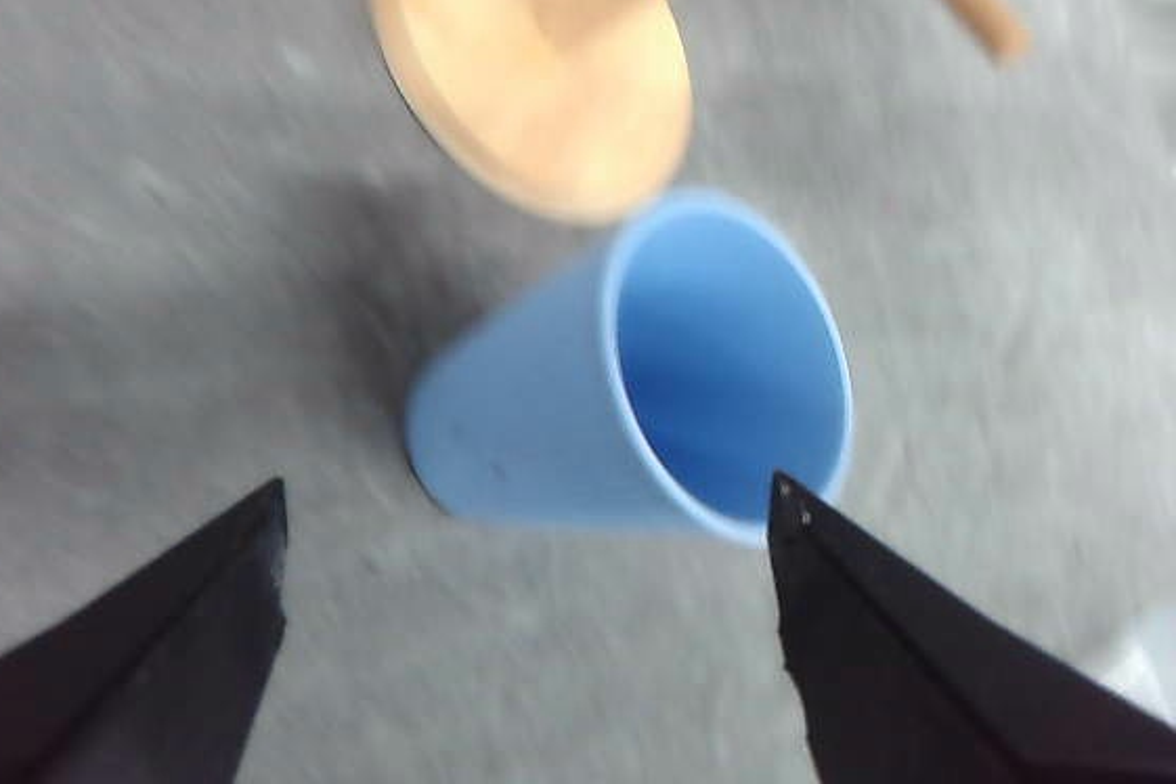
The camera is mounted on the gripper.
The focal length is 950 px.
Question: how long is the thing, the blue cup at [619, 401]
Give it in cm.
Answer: 11.4 cm

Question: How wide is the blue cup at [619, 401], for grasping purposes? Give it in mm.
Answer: 75 mm

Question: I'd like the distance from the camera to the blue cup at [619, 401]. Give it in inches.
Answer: 7.9 in

